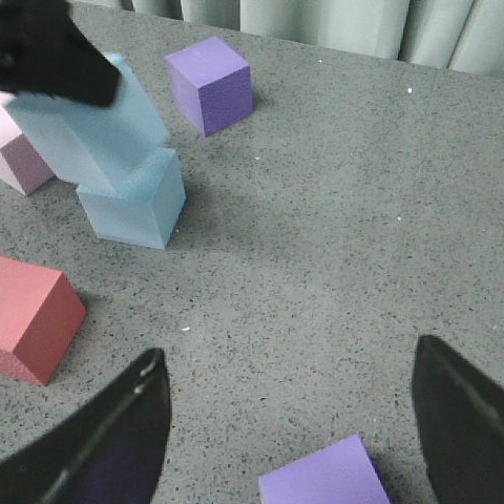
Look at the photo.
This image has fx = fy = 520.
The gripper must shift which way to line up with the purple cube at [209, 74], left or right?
left
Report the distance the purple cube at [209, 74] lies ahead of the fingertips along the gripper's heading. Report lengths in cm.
~41.1 cm
